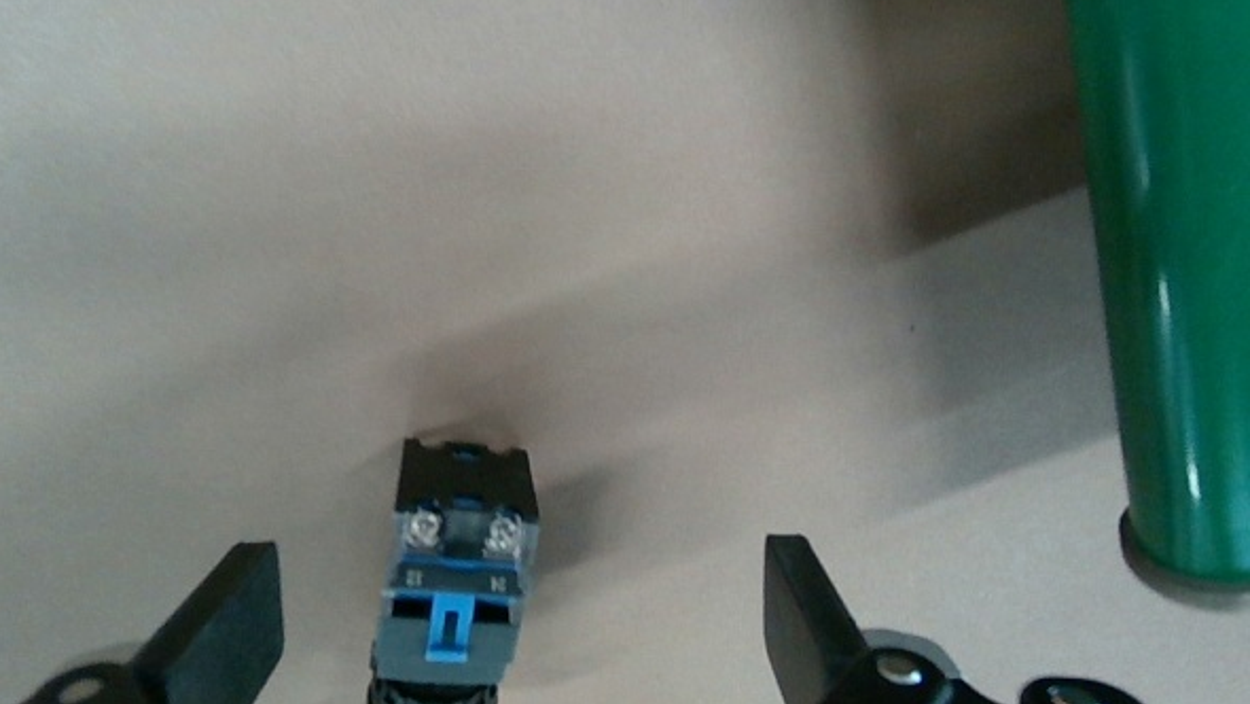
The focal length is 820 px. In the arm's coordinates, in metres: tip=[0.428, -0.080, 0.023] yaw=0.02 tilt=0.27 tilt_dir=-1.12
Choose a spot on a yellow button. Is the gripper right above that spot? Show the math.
Yellow button: pixel (452, 599)
Going straight down, the gripper lands at: (526, 545)
Gap right in the image ≈ -0.015 m
Gap up in the image ≈ -0.009 m
Image right, in the arm's axes = (cos(yaw), sin(yaw)) = (cos(0.02), sin(0.02)) = (1.000, 0.020)
Image up, in the arm's axes = (-sin(yaw), cos(yaw)) = (-0.020, 1.000)
Move = gap right * image right + gap up * image up = -0.015 * (1.000, 0.020) + (-0.009) * (-0.020, 1.000) = (-0.015, -0.009) m
Goal = tip + move = (0.428, -0.080) + (-0.015, -0.009) = (0.413, -0.089) m
Distance to move = sqrt((-0.015)^2 + (-0.009)^2) = 0.017 m
Lined up (within 0.02 m)? 0.017 < 0.02, so yes
